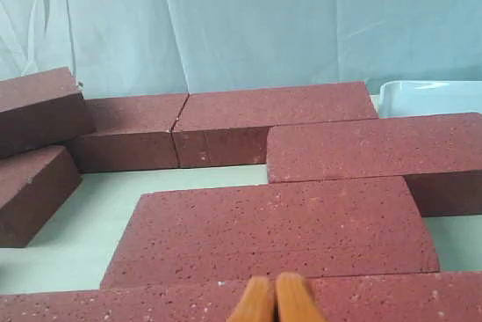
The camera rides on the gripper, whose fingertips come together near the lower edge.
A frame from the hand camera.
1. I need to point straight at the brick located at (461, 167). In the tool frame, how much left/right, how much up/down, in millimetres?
It's 166 millimetres to the right and 43 millimetres down in the gripper's frame.
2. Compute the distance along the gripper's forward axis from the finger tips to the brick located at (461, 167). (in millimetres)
Roughly 268 millimetres ahead of the tips.
